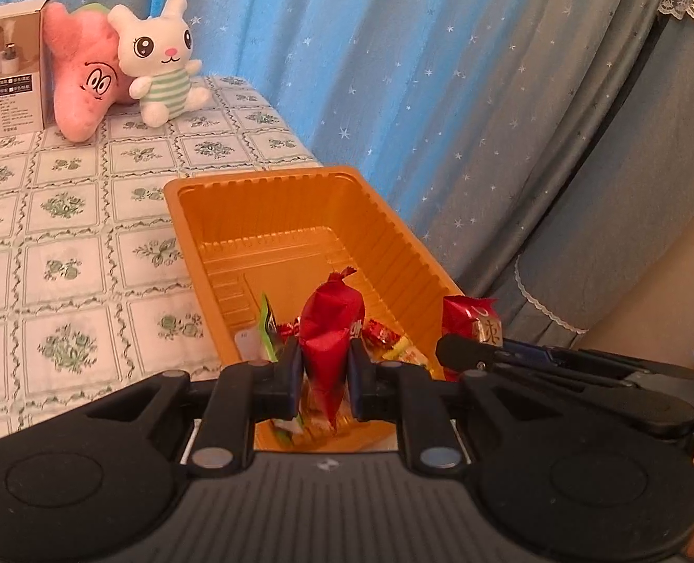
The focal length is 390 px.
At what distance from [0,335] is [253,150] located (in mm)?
402

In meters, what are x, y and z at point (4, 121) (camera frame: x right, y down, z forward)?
(-0.486, -0.217, 0.357)

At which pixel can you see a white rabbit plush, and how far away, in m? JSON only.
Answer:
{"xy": [162, 58], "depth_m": 0.425}

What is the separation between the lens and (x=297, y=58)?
0.752 metres

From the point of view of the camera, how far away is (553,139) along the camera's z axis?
1007 millimetres

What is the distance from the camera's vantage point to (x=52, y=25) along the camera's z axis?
320 millimetres

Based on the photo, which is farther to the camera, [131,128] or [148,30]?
[131,128]

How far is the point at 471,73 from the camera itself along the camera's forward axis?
0.885 m

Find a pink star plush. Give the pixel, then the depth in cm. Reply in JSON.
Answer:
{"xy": [81, 79], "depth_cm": 39.2}

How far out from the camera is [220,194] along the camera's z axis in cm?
35.6

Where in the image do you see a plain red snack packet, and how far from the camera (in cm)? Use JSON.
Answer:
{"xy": [330, 334], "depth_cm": 13.8}

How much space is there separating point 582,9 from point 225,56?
0.914m

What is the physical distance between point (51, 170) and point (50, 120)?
0.142 m

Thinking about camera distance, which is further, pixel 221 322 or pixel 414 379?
pixel 221 322

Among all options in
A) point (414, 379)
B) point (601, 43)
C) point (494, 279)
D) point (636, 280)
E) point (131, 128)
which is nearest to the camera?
point (414, 379)

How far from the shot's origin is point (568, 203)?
1067 millimetres

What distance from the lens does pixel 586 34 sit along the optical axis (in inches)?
28.82

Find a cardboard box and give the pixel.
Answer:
(3, 73)

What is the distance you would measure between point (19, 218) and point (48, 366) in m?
0.185

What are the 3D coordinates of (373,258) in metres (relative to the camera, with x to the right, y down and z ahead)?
(0.028, -0.025, 0.410)

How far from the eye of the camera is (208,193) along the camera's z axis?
0.348 m

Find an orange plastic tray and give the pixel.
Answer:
(212, 256)
